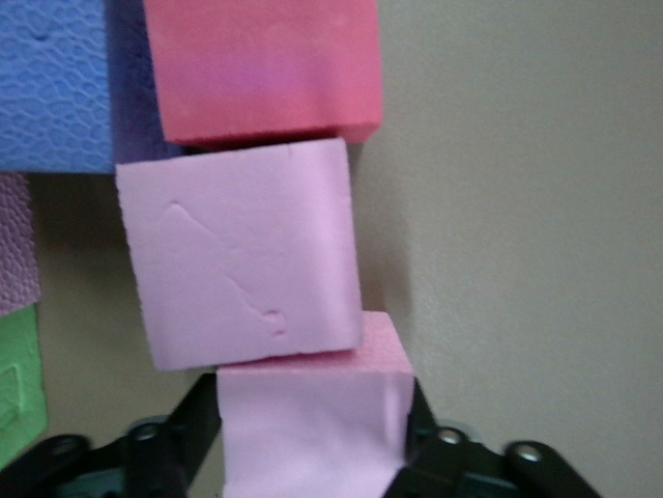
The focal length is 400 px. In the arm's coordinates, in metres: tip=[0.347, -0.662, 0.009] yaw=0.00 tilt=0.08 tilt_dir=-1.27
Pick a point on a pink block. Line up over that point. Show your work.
Pink block: at (311, 425)
Going straight down, the gripper lands at: (309, 405)
Gap right in the image ≈ 0.002 m
Gap up in the image ≈ 0.013 m, ignoring height (the point only appears below the landing spot because of the viewpoint)
Image right, in the arm's axes = (cos(yaw), sin(yaw)) = (cos(0.00), sin(0.00)) = (1.000, 0.000)
Image up, in the arm's axes = (-sin(yaw), cos(yaw)) = (0.000, 1.000)
Move = gap right × image right + gap up × image up = 0.002 × (1.000, 0.000) + 0.013 × (0.000, 1.000) = (0.002, 0.013) m
Goal = tip + move = (0.347, -0.662) + (0.002, 0.013) = (0.349, -0.649) m
Length of the move = √(0.002² + 0.013²) = 0.013 m
Already lined up (within 0.02 m)? 0.013 < 0.02, so yes
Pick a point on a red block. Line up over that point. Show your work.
Red block: at (259, 66)
Going straight down, the gripper lands at: (309, 405)
Gap right in the image ≈ -0.007 m
Gap up in the image ≈ 0.119 m
Image right, in the arm's axes = (cos(yaw), sin(yaw)) = (cos(0.00), sin(0.00)) = (1.000, 0.000)
Image up, in the arm's axes = (-sin(yaw), cos(yaw)) = (0.000, 1.000)
Move = gap right × image right + gap up × image up = -0.007 × (1.000, 0.000) + 0.119 × (0.000, 1.000) = (-0.007, 0.119) m
Goal = tip + move = (0.347, -0.662) + (-0.007, 0.119) = (0.340, -0.543) m
Length of the move = √((-0.007)² + 0.119²) = 0.119 m
Already lined up (within 0.02 m)? 0.119 ≥ 0.02, so no
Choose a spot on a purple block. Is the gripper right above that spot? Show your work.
Purple block: at (15, 244)
Going straight down, the gripper lands at: (309, 405)
Gap right in the image ≈ -0.113 m
Gap up in the image ≈ 0.069 m
Image right, in the arm's axes = (cos(yaw), sin(yaw)) = (cos(0.00), sin(0.00)) = (1.000, 0.000)
Image up, in the arm's axes = (-sin(yaw), cos(yaw)) = (0.000, 1.000)
Move = gap right × image right + gap up × image up = -0.113 × (1.000, 0.000) + 0.069 × (0.000, 1.000) = (-0.113, 0.069) m
Goal = tip + move = (0.347, -0.662) + (-0.113, 0.069) = (0.234, -0.593) m
Length of the move = √((-0.113)² + 0.069²) = 0.132 m
Lined up (within 0.02 m)? 0.132 ≥ 0.02, so no
